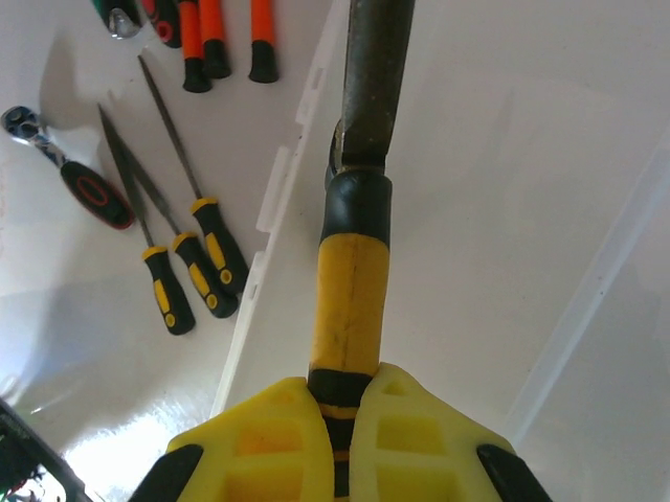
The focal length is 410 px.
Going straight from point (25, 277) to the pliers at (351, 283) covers 16.1 inches.
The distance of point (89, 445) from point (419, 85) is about 15.4 inches.
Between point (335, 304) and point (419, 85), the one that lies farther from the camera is point (419, 85).
